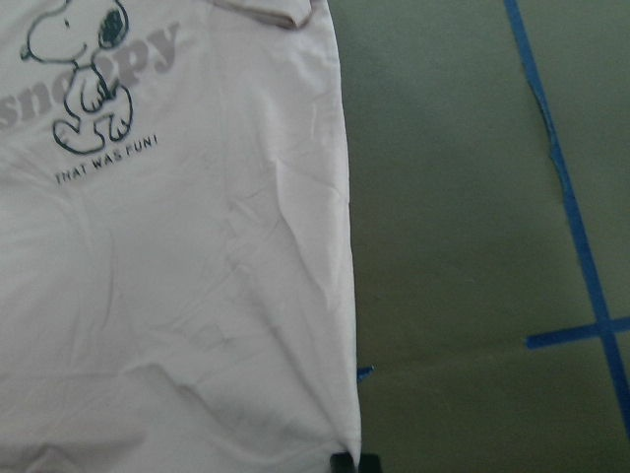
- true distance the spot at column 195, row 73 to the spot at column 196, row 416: 259 mm
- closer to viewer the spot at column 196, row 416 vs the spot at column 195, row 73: The spot at column 196, row 416
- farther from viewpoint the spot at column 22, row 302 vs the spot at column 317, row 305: The spot at column 22, row 302
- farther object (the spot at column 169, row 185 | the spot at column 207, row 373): The spot at column 169, row 185
